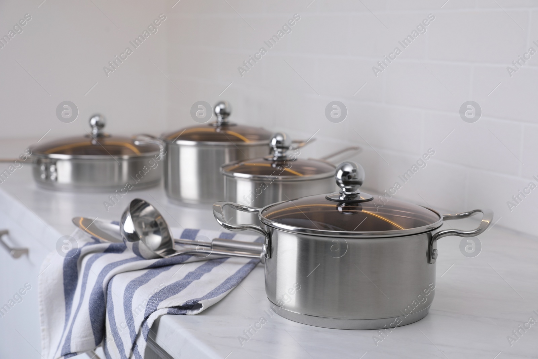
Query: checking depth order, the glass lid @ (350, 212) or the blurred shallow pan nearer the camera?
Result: glass lid
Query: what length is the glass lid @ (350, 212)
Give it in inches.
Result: 7
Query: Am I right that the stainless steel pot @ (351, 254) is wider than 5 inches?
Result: yes
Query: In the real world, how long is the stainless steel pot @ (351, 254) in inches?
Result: 11
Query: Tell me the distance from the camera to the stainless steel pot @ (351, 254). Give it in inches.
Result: 33
